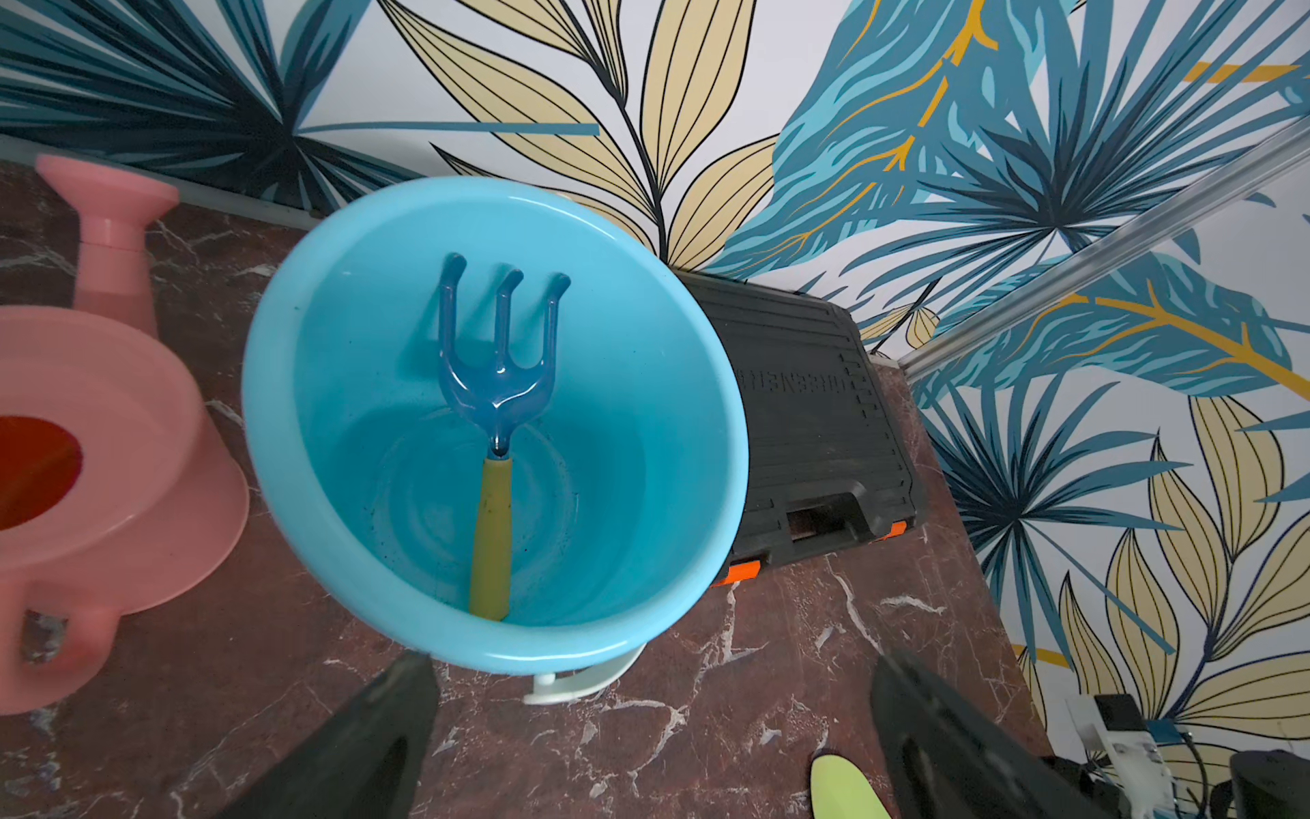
> For a two-finger grasp, how wide is the blue bucket located at (638, 396) in centimeters? Return JSON.
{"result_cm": 20.2}
> What is the distance between the camera and the blue bucket located at (638, 396) in centimeters? Return JSON.
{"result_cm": 31.3}
> For this image, determine the depth of the blue fork-rake located at (499, 368). I need it in centimeters. Return JSON.
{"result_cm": 27.7}
